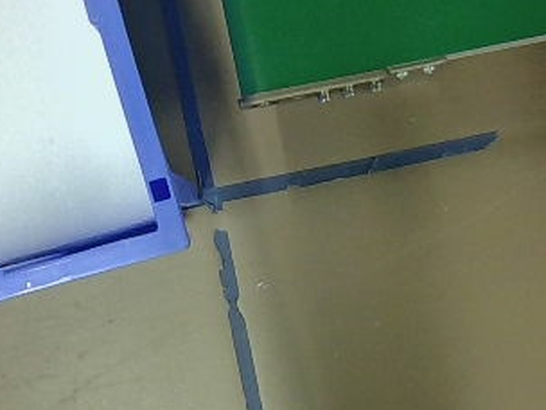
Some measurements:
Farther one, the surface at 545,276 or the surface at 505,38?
surface at 545,276
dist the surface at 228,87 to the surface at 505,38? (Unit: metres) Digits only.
0.170
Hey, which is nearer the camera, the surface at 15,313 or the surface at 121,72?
surface at 121,72
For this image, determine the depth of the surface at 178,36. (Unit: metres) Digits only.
0.528
